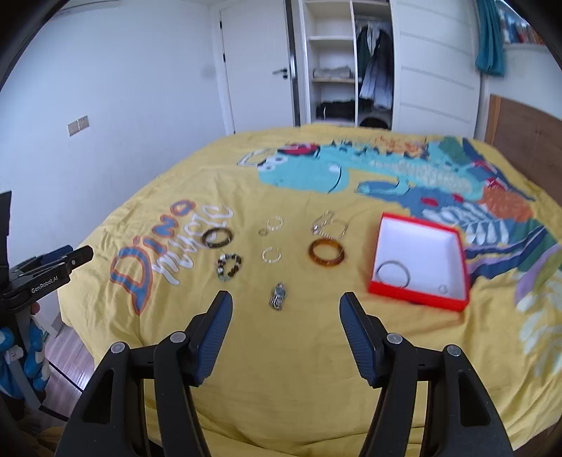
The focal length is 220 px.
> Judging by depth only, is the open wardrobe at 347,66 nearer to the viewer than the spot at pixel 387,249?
nope
